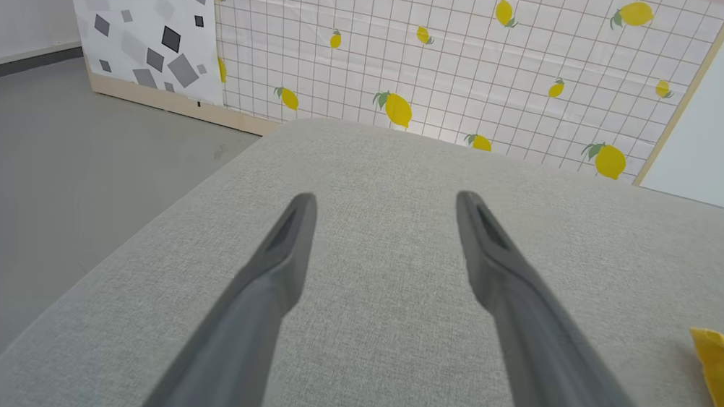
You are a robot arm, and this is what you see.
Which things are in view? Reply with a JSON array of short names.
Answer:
["two gripper fingers", "grey speckled surface", "lemon-print panel", "panel with grey and black squares", "plain white panel", "yellow object at the right edge", "grey floor"]
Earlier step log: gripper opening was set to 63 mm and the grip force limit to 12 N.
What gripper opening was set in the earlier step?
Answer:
63 mm
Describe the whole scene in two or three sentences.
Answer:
Two dark grey gripper fingers reach over a flat, speckled grey surface. Behind it stands a white panel with a grid pattern and yellow lemons, next to a white panel with grey and black squares. A bit of something yellow shows at the right edge, and a plain grey floor is visible on the left.
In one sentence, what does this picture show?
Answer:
A gripper's two dark fingers are held over an empty stretch of grey surface, with patterned panels standing behind it.
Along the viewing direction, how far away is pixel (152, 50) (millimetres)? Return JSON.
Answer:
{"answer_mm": 1103}
